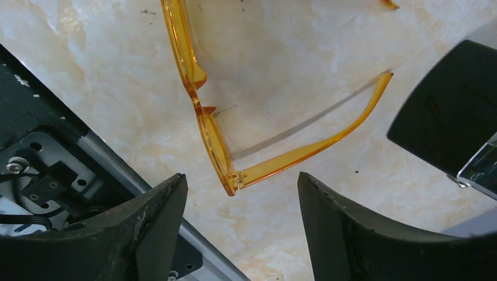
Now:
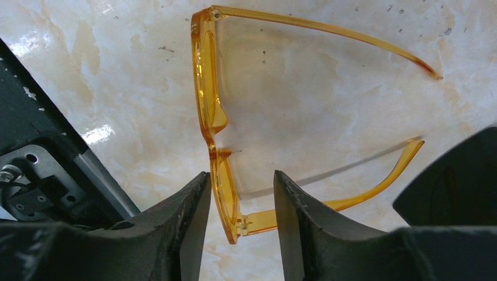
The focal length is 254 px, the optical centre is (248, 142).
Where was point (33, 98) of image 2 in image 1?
[26, 85]
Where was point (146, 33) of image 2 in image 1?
out of view
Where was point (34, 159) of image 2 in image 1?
[39, 147]
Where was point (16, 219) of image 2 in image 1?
[30, 213]
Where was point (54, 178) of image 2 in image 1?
[62, 164]
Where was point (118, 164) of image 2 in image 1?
[121, 141]
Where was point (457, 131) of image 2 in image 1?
[434, 50]
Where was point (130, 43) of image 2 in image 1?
[112, 11]
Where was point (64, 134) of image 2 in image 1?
[63, 118]
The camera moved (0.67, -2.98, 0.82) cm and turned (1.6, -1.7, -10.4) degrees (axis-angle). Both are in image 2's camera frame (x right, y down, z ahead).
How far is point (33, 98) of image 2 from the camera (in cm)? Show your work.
In image 1: (26, 85)
Lens distortion: small
Without the rotation = (26, 85) rotated by (-1.6, 1.7, 10.4) degrees = (53, 57)
Disparity in y = 57 - 98 = -41 px
Pixels from centre = 57 - 142 = -85 px
Depth = (focal length * move down - pixels from centre * move ahead) / disparity = (254 * (-2.98) - (-85) * 0.82) / (-41) = (-756.92 - (-69.7)) / (-41) = -687.22 / (-41) = 16.8 cm
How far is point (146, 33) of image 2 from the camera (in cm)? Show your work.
In image 1: out of view, so can't triangulate
Depth ~ 14.6 cm
